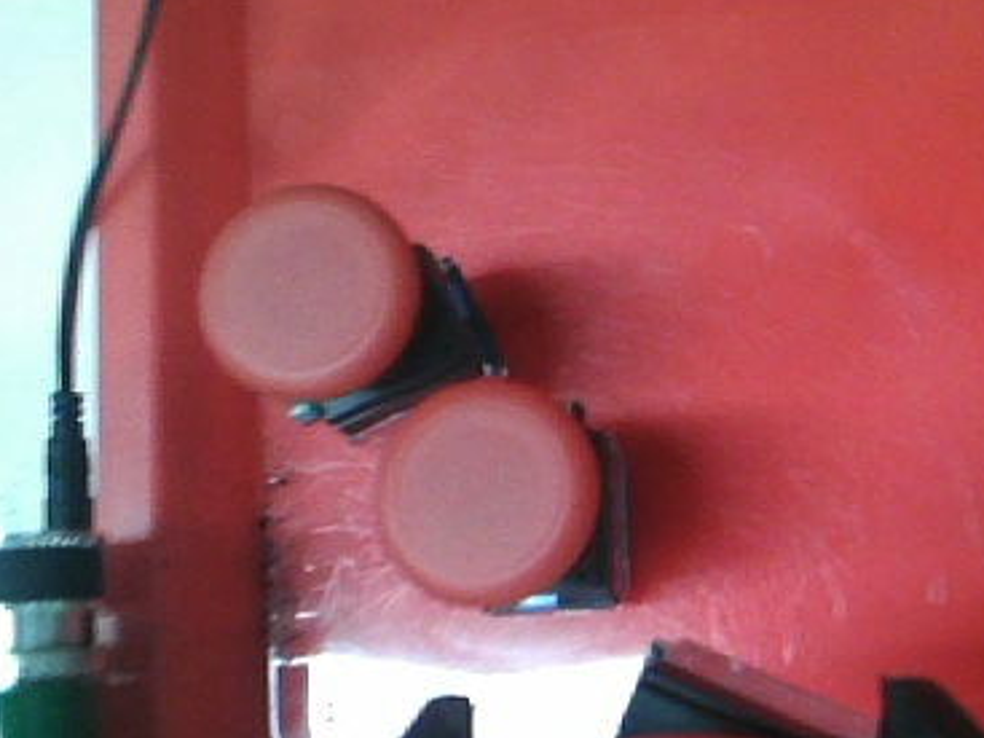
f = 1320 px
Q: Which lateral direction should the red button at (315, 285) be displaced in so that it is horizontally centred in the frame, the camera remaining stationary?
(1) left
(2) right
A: 2
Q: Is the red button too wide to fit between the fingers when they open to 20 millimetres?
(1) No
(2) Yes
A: 2
